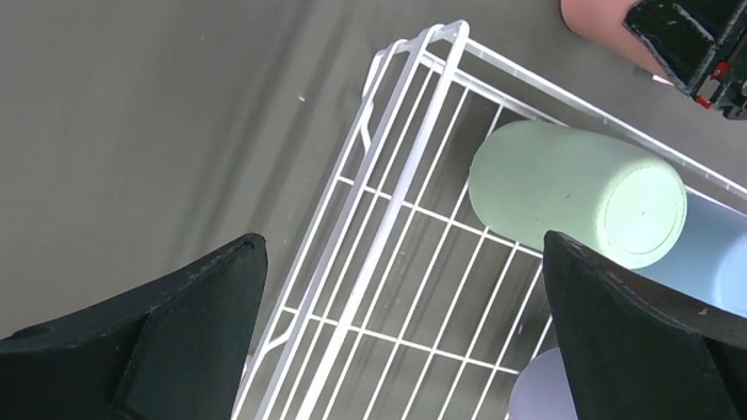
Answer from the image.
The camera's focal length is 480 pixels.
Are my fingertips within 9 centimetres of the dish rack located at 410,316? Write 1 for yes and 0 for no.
0

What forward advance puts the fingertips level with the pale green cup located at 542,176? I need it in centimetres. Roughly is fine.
8 centimetres

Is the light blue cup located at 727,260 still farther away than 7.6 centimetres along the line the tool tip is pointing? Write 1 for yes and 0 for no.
0

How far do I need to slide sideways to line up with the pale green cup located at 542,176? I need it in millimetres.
right by 70 millimetres

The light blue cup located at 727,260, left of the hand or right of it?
right

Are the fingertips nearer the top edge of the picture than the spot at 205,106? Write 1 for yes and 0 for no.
0

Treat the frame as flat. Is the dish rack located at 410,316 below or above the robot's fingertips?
below

